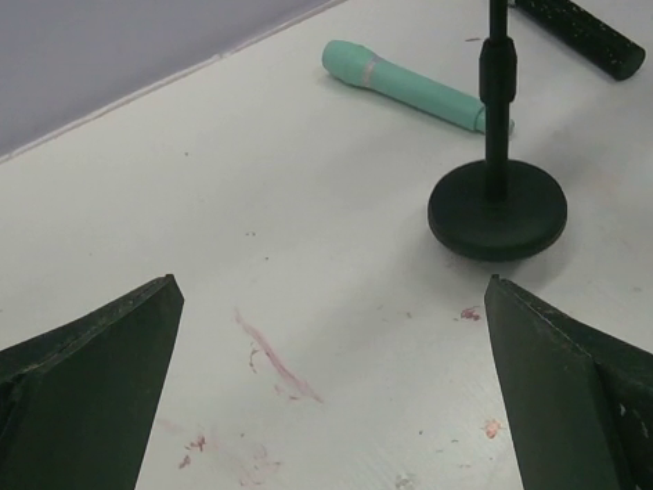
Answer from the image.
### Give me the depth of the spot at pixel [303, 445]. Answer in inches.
15.4 inches

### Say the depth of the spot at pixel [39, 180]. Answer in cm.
59.4 centimeters

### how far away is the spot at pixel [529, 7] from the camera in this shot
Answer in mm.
666 millimeters

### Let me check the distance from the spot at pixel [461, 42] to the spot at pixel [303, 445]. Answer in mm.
517 millimeters

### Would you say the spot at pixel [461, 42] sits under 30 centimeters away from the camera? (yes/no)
No

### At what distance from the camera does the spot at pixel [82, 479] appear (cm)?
10.2 centimeters

